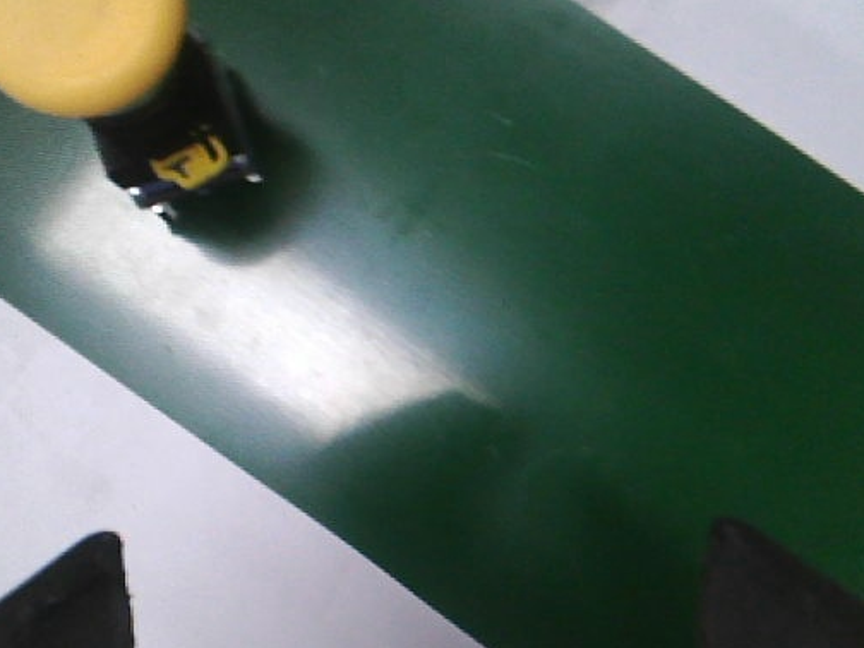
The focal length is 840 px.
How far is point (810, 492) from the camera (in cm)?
21.2
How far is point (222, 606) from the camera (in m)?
0.28
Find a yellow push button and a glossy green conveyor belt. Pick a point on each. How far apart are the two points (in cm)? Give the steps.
Yellow push button: pixel (78, 42), depth ≈ 13.0 cm
Glossy green conveyor belt: pixel (534, 316), depth ≈ 21.5 cm
Offset across the image ≈ 9.0 cm
Depth offset = 21.5 - 13.0 = 8.5 cm
Total distance = √(offset across the image² + depth offset²) = √(9.0² + 8.5²) = 12.4 cm
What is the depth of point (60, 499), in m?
0.28
